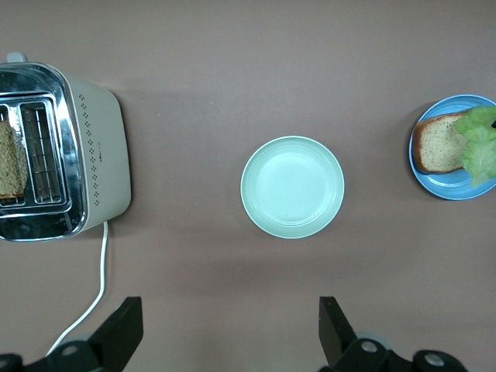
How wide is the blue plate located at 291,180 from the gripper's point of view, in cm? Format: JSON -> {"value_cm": 20.0}
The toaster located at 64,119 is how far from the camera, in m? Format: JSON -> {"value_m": 0.411}
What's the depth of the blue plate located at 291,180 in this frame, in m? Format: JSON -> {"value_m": 0.594}
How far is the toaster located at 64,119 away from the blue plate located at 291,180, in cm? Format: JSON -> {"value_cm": 39.2}
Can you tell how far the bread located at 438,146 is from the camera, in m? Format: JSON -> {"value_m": 0.554}
